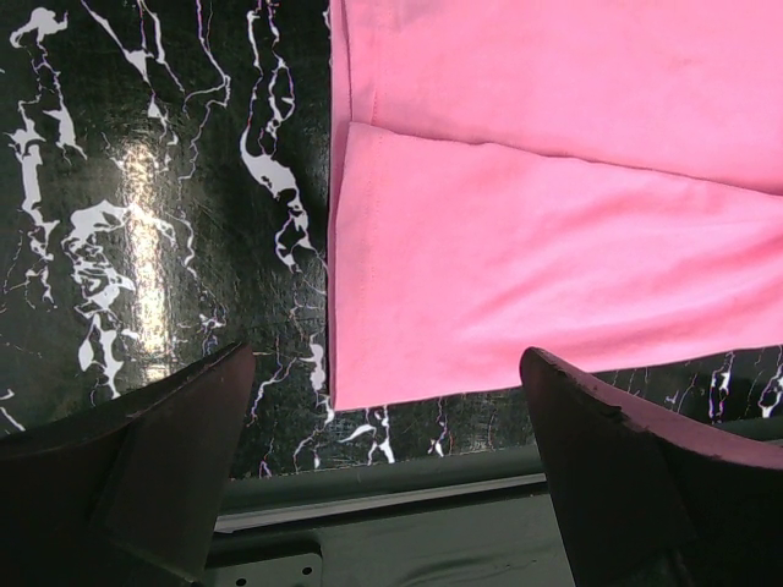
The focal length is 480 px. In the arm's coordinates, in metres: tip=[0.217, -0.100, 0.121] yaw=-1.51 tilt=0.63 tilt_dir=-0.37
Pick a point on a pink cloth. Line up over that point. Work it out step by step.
Pink cloth: pixel (477, 251)
Spot straight below the gripper: (327, 272)
Gap right in the picture ~ 0.086 m
Gap up in the picture ~ 0.007 m
Picture right, in the arm's axes = (cos(yaw), sin(yaw)) = (cos(-1.51), sin(-1.51)) = (0.061, -0.998)
Picture up, in the arm's axes = (-sin(yaw), cos(yaw)) = (0.998, 0.061)
Move = gap right * picture right + gap up * picture up = 0.086 * (0.061, -0.998) + 0.007 * (0.998, 0.061) = (0.012, -0.085) m
Target = tip + move = (0.217, -0.100) + (0.012, -0.085) = (0.229, -0.185) m
Distance to move = sqrt(0.012**2 + (-0.085)**2) = 0.086 m
Lined up before the move (within 0.02 m)? 0.086 >= 0.02, so no
